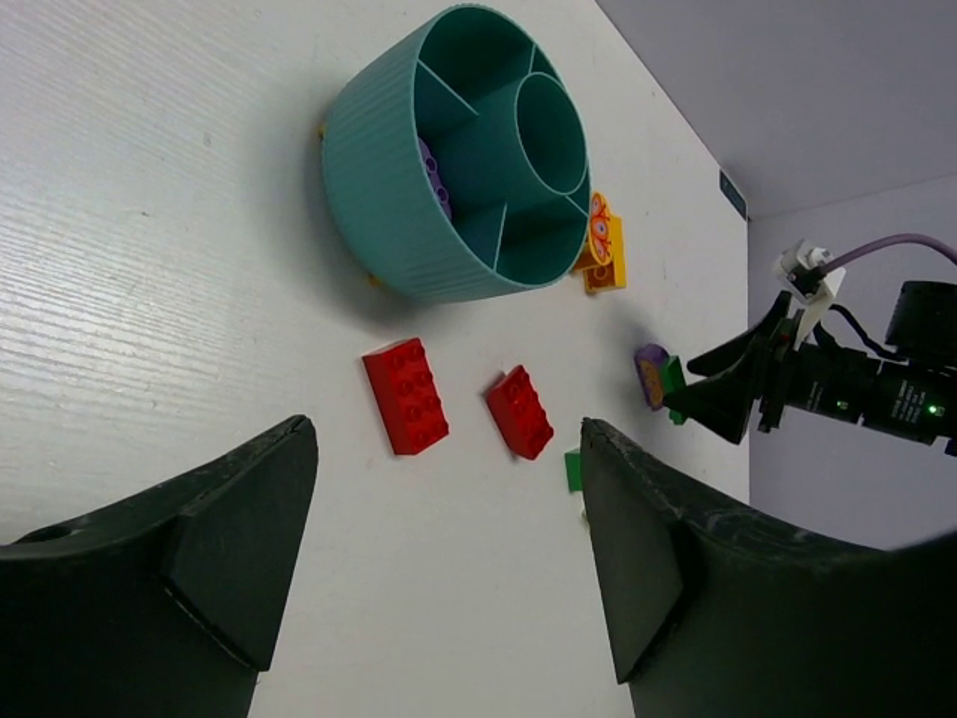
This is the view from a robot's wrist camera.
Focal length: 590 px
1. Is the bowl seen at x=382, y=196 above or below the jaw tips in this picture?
above
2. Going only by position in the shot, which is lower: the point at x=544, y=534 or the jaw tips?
the point at x=544, y=534
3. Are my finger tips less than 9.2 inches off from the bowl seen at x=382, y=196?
yes
